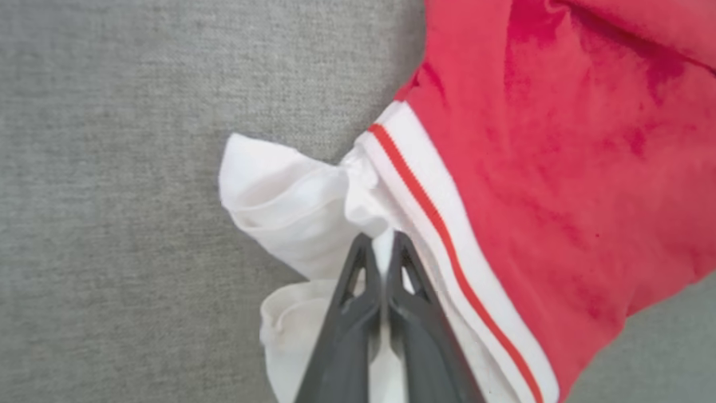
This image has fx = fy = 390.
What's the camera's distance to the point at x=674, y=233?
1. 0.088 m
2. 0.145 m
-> 2.
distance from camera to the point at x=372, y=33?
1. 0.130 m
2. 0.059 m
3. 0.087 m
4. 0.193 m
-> 1.
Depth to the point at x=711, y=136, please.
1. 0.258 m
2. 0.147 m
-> 2.
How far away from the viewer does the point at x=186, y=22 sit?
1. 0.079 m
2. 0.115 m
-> 2.
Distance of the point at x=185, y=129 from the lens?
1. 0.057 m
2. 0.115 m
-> 2.
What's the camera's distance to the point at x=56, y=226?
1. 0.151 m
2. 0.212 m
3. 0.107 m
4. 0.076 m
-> 3.
